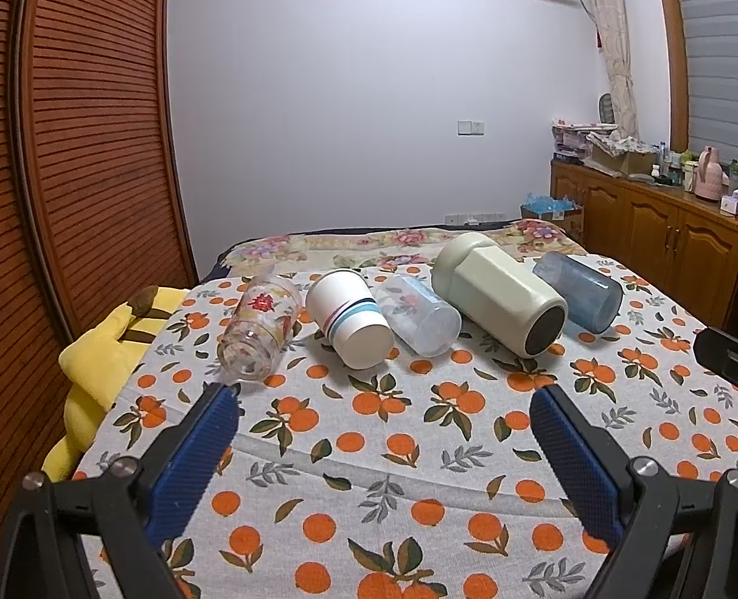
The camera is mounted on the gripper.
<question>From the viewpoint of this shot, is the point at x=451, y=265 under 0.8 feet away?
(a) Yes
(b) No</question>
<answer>b</answer>
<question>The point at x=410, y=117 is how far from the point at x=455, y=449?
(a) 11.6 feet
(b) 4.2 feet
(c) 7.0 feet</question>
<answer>c</answer>
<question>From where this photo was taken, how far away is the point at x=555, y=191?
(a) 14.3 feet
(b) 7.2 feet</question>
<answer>b</answer>
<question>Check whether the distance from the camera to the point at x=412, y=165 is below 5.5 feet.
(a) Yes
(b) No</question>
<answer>b</answer>
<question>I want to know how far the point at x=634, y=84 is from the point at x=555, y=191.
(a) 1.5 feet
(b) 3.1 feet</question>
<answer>b</answer>
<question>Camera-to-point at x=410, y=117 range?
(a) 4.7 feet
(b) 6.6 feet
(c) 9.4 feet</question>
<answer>b</answer>
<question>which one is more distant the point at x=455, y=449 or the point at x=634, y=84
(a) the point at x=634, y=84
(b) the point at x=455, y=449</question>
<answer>a</answer>
